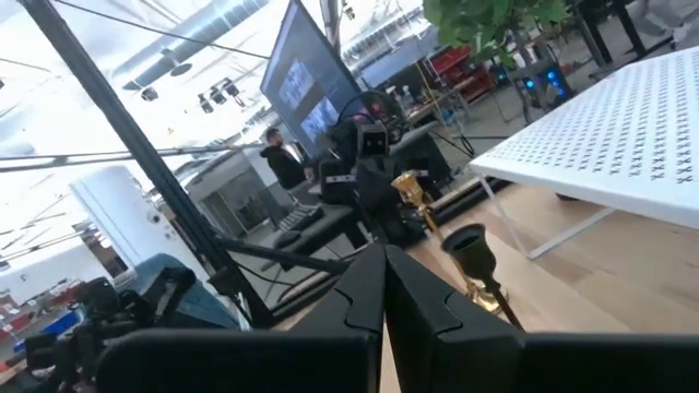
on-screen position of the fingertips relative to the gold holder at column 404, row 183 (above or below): below
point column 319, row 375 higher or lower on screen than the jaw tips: lower
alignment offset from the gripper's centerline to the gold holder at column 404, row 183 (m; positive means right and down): 0.052, 0.075
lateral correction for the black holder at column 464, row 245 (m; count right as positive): 0.067
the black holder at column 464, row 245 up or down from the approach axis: down
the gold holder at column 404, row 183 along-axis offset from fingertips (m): 0.302
